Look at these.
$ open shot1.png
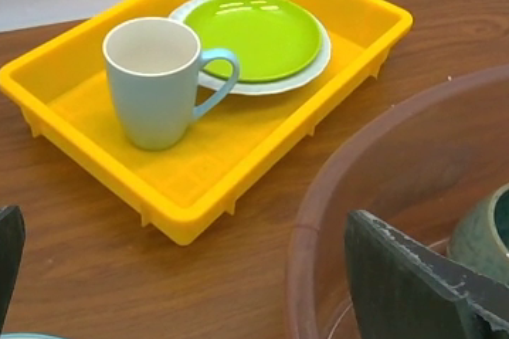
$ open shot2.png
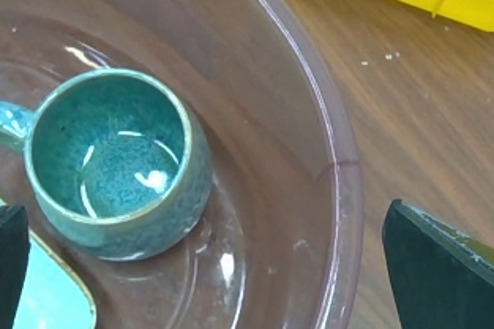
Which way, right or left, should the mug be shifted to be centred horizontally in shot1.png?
right
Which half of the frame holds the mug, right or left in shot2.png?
left
